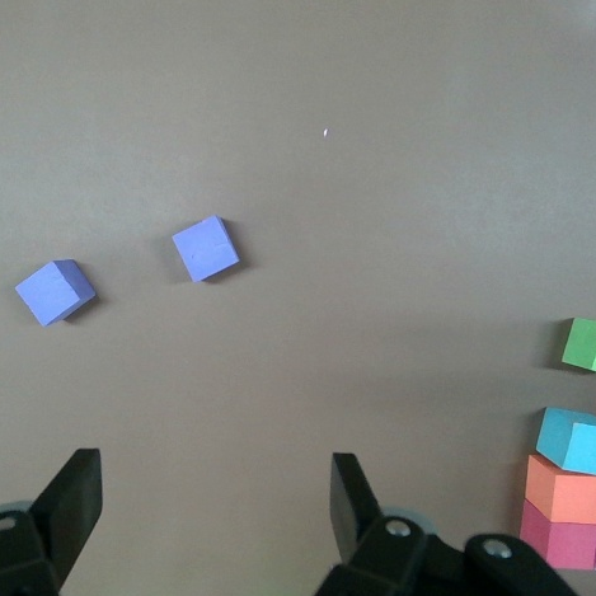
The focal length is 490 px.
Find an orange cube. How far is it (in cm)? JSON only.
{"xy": [566, 497], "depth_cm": 60.6}
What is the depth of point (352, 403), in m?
0.66
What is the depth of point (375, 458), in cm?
66.8
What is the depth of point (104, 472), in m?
0.68
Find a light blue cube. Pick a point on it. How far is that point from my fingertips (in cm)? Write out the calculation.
Where the fingertips would meet: pixel (215, 486), depth ≈ 16.4 cm
Light blue cube: pixel (57, 289), depth ≈ 59.8 cm
Forward = object depth − fingertip depth = 59.8 − 16.4 = 43.4 cm
Right of the fingertips ≈ -21.9 cm
Down from the fingertips ≈ -7.6 cm
Total distance = √(forward² + right² + down²) = √(43.4² + (-21.9)² + (-7.6)²) = 49.2 cm
